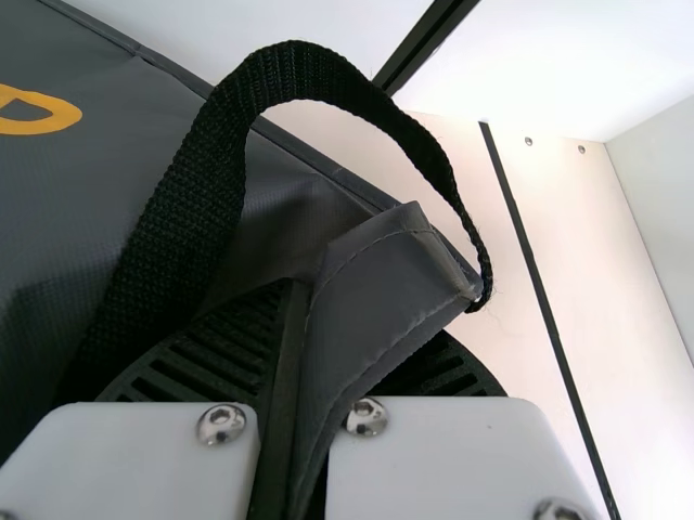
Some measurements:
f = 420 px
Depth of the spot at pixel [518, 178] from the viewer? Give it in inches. 22.0
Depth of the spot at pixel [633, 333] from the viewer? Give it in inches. 22.4
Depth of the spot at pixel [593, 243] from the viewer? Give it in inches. 23.5
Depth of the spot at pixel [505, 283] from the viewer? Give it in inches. 18.9
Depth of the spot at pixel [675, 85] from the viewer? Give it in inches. 23.1
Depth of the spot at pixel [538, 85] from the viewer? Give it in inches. 20.4
